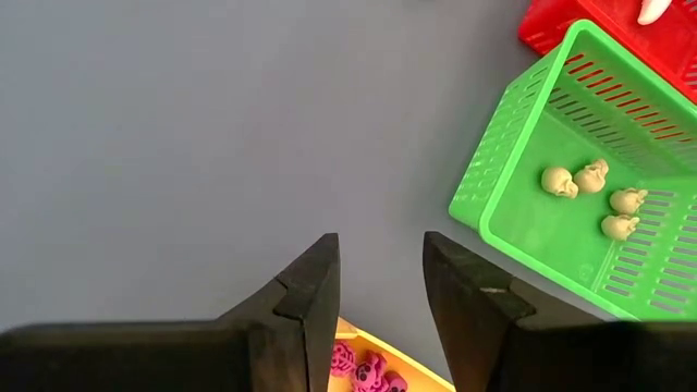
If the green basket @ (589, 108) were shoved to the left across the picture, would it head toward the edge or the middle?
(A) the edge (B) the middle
B

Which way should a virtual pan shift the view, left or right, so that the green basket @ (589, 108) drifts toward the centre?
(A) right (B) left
A

